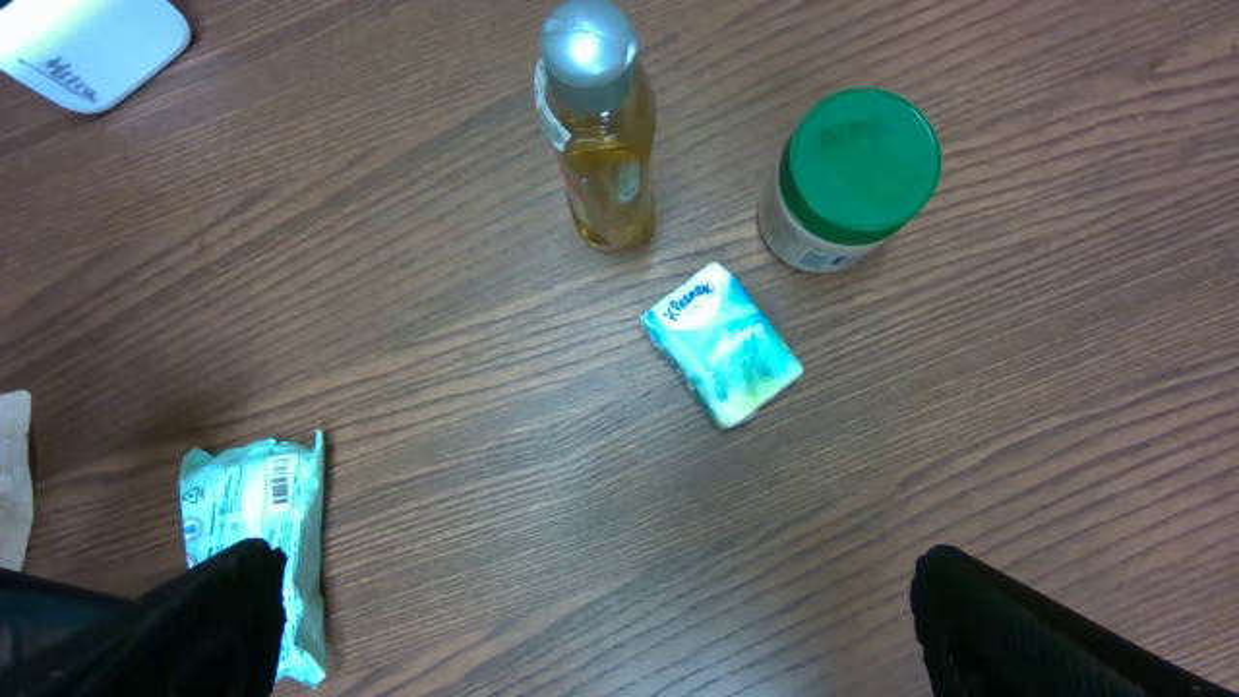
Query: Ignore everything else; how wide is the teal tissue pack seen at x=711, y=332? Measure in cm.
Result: Approx. 5.1 cm.
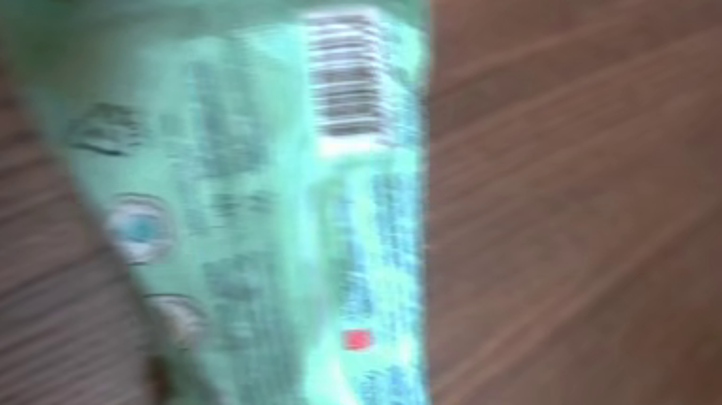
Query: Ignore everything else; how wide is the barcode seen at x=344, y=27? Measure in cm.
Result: Approx. 1.5 cm.
